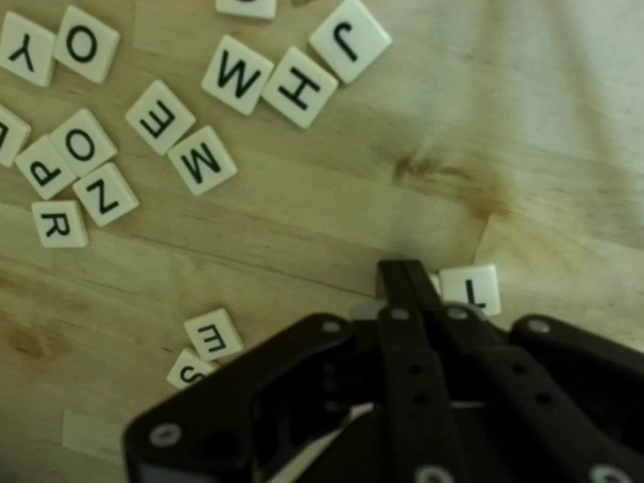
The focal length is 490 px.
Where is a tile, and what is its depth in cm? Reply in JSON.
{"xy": [300, 88], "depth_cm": 15.6}
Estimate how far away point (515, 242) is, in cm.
16.5
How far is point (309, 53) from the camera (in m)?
0.16
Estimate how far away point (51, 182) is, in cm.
18.5
